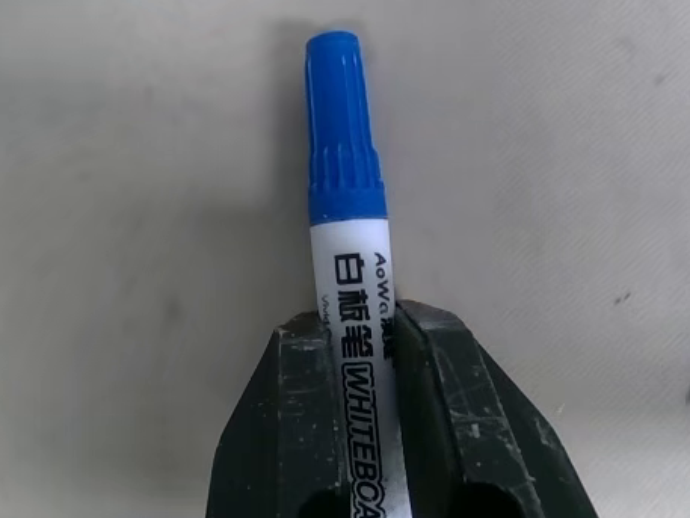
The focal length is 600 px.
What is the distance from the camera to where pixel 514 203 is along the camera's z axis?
0.361 ft

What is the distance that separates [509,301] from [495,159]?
0.085 feet

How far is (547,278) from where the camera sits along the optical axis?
110mm

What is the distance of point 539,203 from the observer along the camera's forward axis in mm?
110

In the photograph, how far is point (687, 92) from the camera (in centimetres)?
11.0

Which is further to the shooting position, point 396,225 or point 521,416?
point 396,225

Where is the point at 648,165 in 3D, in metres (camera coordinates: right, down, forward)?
(0.054, -0.017, 0.110)

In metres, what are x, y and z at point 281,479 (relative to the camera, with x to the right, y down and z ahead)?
(-0.007, 0.023, 0.063)

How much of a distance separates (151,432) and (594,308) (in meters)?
0.083

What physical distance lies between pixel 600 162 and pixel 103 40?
94mm

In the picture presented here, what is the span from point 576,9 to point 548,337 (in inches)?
2.34

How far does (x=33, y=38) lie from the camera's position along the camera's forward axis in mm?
107

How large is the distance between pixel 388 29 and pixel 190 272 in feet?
0.187

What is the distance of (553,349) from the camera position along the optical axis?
111 millimetres

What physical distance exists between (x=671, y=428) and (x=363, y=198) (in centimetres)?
7.0

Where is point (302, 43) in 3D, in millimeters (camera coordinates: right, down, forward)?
(-8, -39, 108)

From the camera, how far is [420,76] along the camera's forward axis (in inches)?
4.29

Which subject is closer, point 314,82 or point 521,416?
point 521,416

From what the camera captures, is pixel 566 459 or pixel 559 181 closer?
pixel 566 459

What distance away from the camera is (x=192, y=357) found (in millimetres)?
107

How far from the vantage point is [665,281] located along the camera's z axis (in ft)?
0.362
